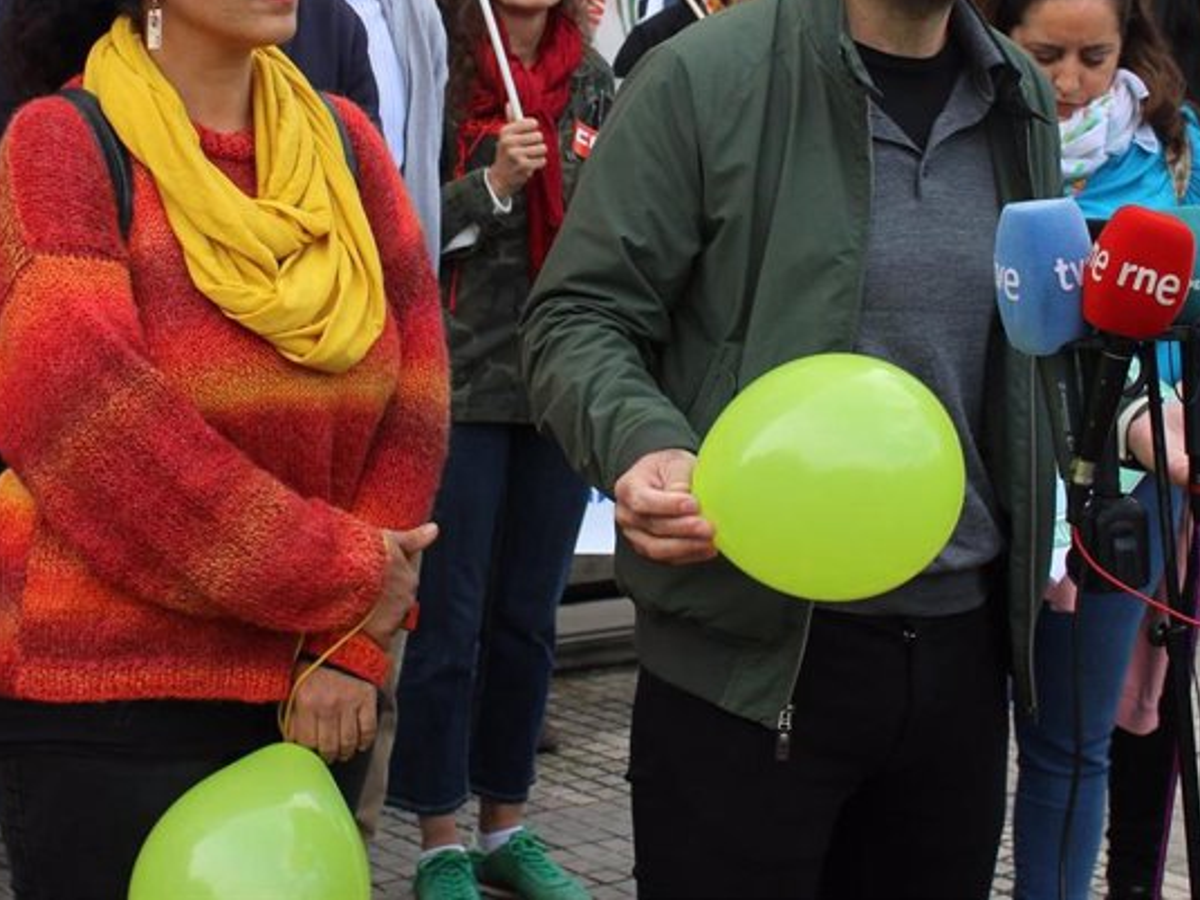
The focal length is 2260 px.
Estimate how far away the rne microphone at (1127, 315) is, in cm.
265.6
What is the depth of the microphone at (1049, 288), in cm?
271.5
